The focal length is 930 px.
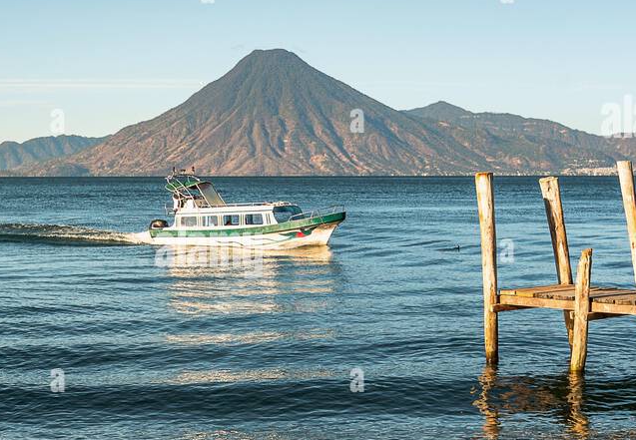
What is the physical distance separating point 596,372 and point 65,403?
11.6 m

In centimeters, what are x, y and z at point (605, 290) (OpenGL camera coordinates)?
(597, -152, -2034)

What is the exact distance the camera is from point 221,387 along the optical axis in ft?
63.7

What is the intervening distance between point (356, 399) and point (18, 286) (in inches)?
891

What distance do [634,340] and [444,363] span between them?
610cm

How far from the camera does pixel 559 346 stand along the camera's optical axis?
79.6ft

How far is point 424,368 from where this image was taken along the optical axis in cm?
2142

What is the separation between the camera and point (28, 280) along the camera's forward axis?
39.1m

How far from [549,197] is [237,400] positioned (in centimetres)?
884

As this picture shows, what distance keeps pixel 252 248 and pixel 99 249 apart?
991cm

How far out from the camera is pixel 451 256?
2025 inches

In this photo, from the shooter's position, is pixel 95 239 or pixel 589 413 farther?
pixel 95 239

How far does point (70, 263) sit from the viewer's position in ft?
155

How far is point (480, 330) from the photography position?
87.3ft

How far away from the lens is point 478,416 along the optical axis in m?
17.3

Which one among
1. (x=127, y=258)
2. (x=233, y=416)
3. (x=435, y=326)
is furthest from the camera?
(x=127, y=258)

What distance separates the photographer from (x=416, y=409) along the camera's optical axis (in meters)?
17.8

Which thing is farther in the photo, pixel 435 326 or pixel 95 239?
pixel 95 239

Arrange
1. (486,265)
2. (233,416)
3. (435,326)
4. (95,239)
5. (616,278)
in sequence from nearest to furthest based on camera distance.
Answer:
(233,416) < (486,265) < (435,326) < (616,278) < (95,239)

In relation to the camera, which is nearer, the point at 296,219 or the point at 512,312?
the point at 512,312

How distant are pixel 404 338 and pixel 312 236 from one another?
1139 inches

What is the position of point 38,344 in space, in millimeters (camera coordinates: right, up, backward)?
(-7383, -3280, -23958)

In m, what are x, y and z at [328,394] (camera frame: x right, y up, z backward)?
(0.23, -3.55, -18.96)
